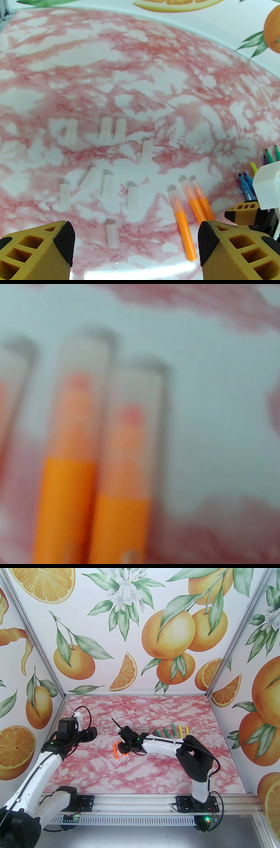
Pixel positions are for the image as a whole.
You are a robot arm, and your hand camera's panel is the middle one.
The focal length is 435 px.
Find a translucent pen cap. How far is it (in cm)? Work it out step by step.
Position in the image: (80, 391)
Opposite edges: (54, 392), (103, 400)
Span in the image = √((103 − 54)² + (400 − 392)²) = 50 px
Real span ≈ 1.5 cm
Distance = focal length × real span ÷ span in the image = 435 × 1.5 ÷ 50 = 13.1 cm
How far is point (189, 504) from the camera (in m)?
0.124
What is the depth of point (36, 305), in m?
0.136
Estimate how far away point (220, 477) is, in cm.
12.3
